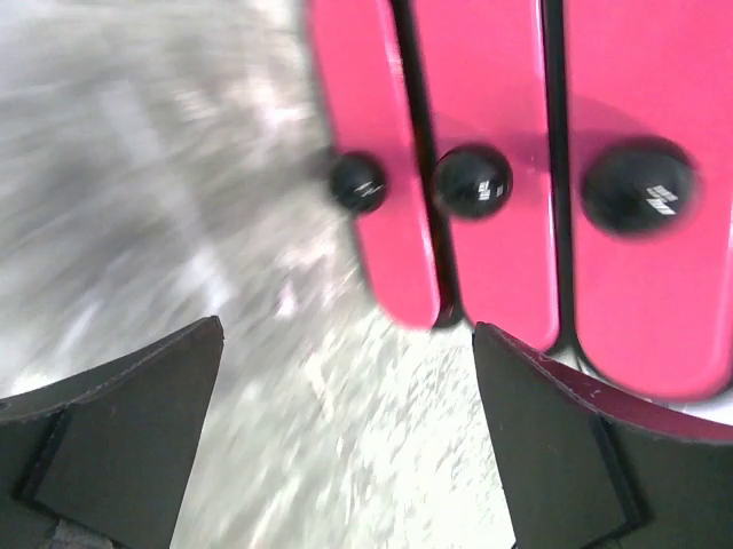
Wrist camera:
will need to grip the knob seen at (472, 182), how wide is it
About 3.0 centimeters

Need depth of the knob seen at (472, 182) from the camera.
About 17.0 centimeters

